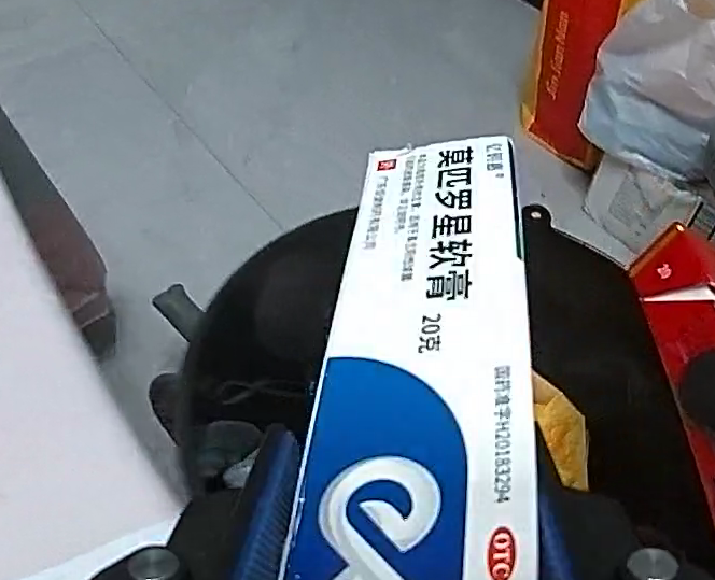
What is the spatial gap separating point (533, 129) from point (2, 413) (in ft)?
3.603

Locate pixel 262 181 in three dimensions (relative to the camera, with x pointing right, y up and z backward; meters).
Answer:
(-0.142, 0.160, -0.964)

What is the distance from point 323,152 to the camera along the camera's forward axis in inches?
40.64

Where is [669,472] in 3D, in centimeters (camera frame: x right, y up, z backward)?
(14.1, -8.4, -27.0)

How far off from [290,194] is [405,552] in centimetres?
88.2

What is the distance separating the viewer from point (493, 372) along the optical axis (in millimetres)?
116

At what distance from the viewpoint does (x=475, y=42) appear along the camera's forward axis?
1.401 meters

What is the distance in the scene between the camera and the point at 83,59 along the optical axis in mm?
1126

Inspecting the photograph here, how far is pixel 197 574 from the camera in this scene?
0.256 feet

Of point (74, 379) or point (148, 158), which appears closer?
point (74, 379)

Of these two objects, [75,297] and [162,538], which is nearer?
[162,538]

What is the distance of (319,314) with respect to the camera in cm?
28.5

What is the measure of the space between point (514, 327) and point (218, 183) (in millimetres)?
869

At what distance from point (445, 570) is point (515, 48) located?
1.492 meters

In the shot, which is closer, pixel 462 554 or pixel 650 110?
pixel 462 554

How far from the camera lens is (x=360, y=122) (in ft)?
3.628

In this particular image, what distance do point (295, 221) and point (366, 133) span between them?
258 millimetres

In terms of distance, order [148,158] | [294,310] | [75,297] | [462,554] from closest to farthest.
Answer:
[462,554]
[294,310]
[75,297]
[148,158]

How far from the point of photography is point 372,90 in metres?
1.184

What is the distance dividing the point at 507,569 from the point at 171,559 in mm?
47

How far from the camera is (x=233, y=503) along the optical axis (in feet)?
0.307

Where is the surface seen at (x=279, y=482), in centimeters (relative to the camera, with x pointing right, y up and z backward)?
(-1.3, -3.1, -10.2)

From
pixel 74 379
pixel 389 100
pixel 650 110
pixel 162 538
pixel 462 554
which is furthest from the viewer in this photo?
pixel 389 100
